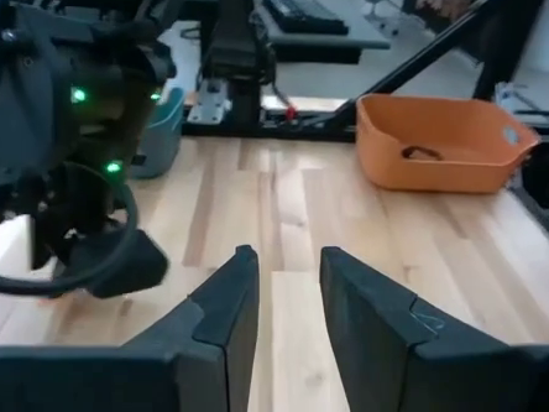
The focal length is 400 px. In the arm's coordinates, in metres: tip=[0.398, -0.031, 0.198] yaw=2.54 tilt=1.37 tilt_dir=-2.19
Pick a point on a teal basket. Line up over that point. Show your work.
Teal basket: at (158, 147)
Going straight down, the gripper lands: below the picture
Offset right in the picture ≈ -0.118 m
Offset up in the picture ≈ 0.362 m
Picture right, in the arm's axes = (cos(yaw), sin(yaw)) = (cos(2.54), sin(2.54)) = (-0.824, 0.566)
Picture up, in the arm's axes = (-sin(yaw), cos(yaw)) = (-0.566, -0.824)
Move = offset right · picture right + offset up · picture up = -0.118 · (-0.824, 0.566) + 0.362 · (-0.566, -0.824) = (-0.108, -0.365) m
Goal = tip + move = (0.398, -0.031) + (-0.108, -0.365) = (0.290, -0.396) m
Distance to move = √((-0.108)² + (-0.365)²) = 0.381 m
Lined up before moving (within 0.02 m)? 0.381 ≥ 0.02, so no
